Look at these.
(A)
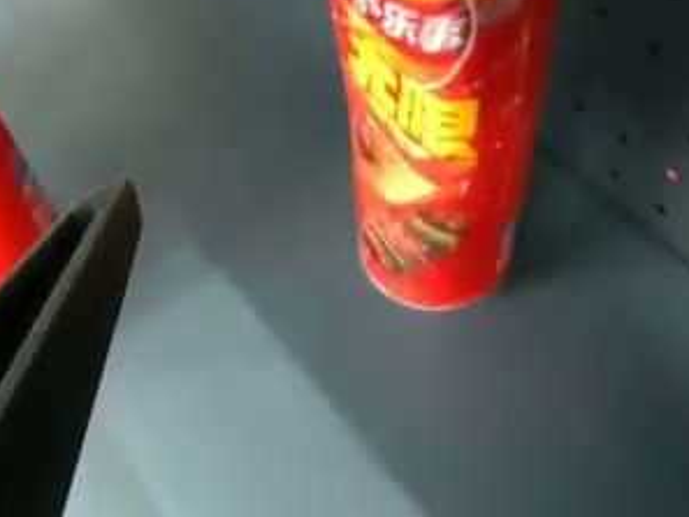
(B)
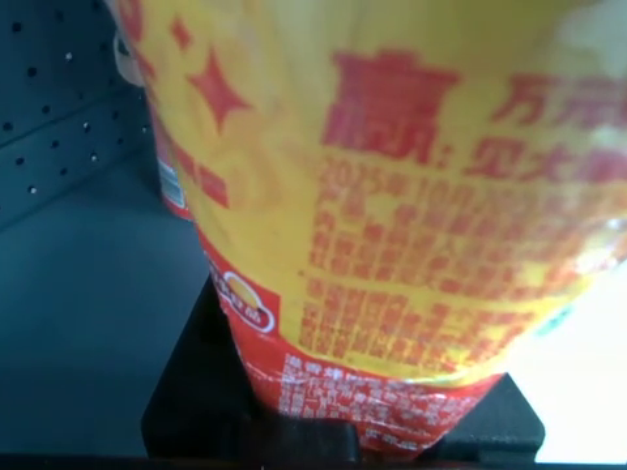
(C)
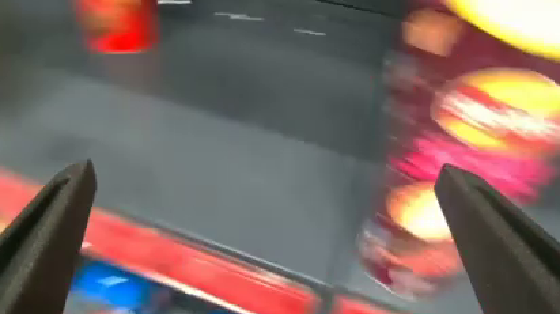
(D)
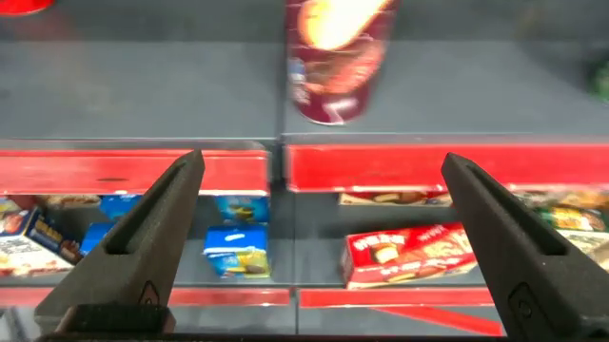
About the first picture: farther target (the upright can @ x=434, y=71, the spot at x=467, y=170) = The spot at x=467, y=170
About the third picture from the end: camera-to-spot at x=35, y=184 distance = 0.263 m
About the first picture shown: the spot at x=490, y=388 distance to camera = 0.308 m
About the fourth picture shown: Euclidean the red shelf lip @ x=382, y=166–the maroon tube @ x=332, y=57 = 0.096 m
